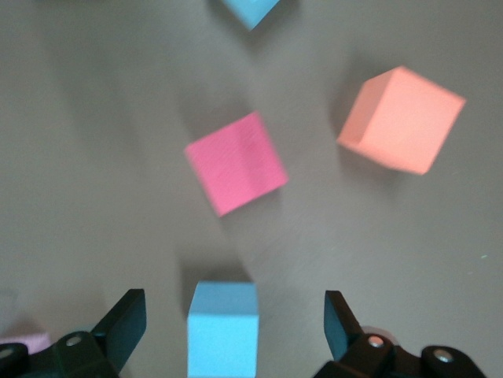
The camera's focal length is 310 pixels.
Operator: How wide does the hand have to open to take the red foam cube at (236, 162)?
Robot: The width of the red foam cube at (236, 162) is 61 mm.
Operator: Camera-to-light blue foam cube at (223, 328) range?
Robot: The image puts the light blue foam cube at (223, 328) at a depth of 254 mm.
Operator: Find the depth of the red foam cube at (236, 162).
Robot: The depth of the red foam cube at (236, 162) is 232 mm.
